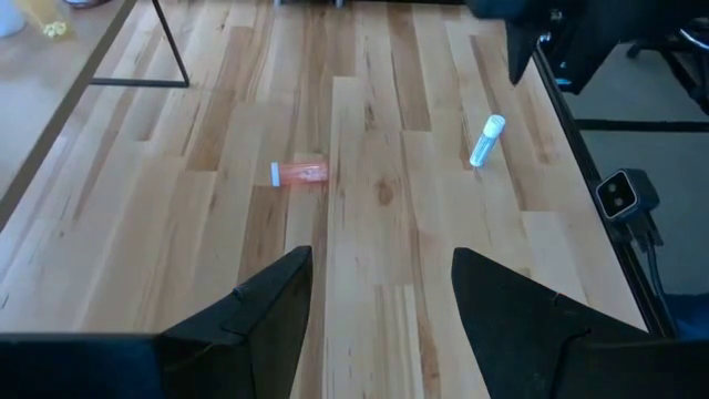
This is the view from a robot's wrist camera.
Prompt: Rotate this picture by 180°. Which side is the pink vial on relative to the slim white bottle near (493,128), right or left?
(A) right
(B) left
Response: (A)

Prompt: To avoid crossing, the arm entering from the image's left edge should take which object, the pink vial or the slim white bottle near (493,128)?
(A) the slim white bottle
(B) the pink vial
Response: (B)

